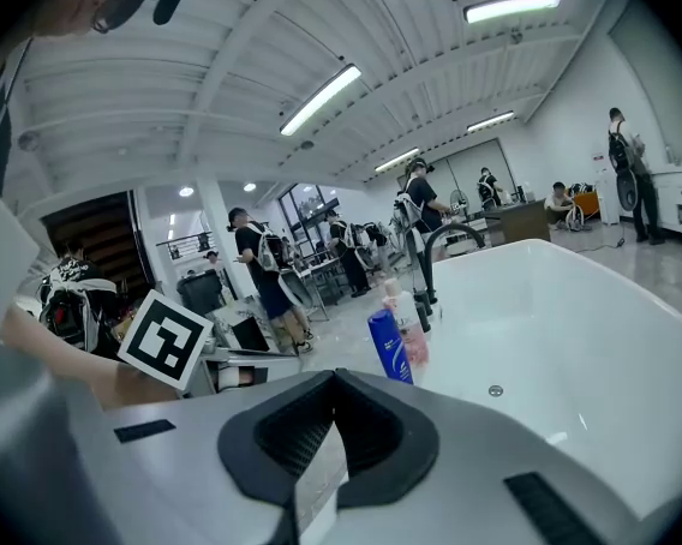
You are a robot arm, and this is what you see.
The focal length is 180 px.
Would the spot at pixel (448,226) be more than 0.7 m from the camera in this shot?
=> No.
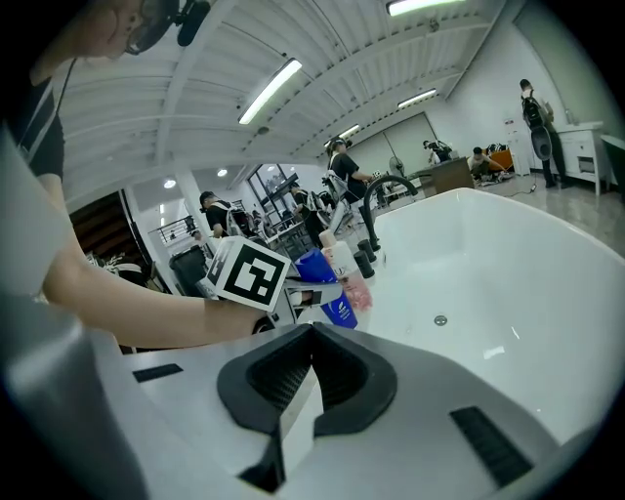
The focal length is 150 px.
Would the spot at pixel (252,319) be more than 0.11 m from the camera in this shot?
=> Yes.
